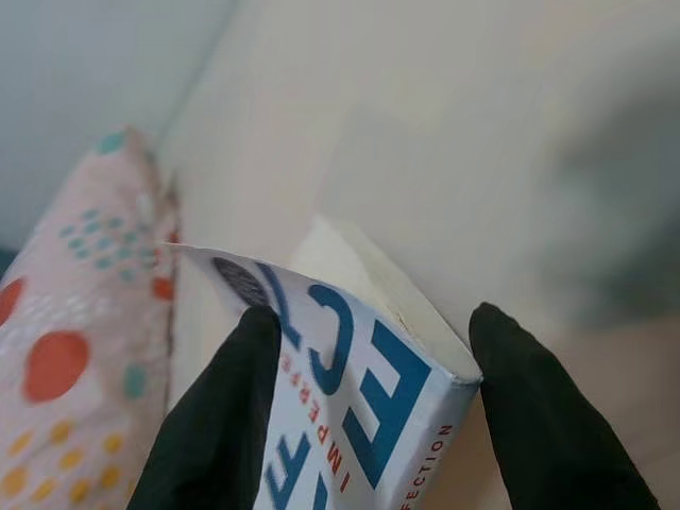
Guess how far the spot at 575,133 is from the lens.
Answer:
13.2cm
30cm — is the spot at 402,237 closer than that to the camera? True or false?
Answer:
true
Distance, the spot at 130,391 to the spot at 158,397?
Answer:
2.9cm
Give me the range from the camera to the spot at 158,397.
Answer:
37.9cm
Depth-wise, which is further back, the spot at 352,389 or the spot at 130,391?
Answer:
the spot at 130,391
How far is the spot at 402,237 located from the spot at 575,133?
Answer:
7.2cm
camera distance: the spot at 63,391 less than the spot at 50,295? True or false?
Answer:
true
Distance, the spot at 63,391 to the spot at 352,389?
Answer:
31.6cm
